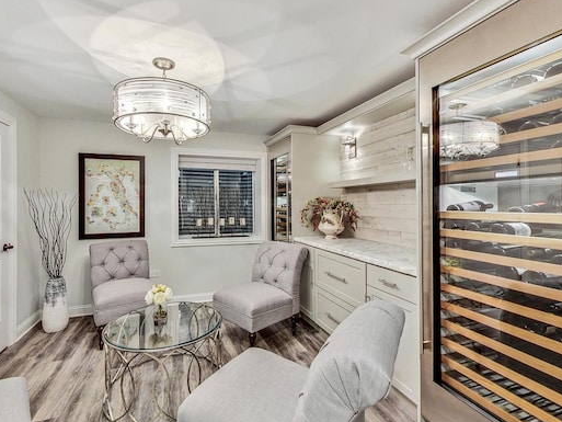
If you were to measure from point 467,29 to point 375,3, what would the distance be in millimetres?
448

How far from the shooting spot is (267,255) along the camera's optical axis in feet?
10.7

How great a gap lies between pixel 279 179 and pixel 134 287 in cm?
219

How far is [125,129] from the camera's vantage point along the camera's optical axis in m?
2.09

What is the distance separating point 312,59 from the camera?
6.96 ft

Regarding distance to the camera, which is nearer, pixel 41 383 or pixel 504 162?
pixel 504 162

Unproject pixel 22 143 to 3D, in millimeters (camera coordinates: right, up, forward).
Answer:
(-2620, 685, 2826)

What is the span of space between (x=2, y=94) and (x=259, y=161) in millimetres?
2793

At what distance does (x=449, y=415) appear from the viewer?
1.60 metres

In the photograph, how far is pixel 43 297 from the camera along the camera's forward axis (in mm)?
3158

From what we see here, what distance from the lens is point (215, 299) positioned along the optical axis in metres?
2.87

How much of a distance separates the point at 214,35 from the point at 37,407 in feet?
8.47

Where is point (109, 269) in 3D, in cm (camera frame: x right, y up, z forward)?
(-187, -63, 307)

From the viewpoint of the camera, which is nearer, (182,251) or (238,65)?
(238,65)

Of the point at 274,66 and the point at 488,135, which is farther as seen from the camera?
the point at 274,66

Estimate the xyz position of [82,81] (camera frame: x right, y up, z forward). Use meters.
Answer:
(-1.62, 1.05, 2.32)

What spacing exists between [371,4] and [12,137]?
319 cm

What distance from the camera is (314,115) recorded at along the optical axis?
339cm

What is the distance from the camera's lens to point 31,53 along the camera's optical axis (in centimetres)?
187

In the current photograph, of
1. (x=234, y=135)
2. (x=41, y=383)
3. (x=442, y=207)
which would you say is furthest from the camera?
(x=234, y=135)

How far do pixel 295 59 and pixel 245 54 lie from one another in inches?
13.6

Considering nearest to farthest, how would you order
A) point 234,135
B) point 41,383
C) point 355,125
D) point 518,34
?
point 518,34, point 41,383, point 355,125, point 234,135

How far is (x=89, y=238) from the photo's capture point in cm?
334
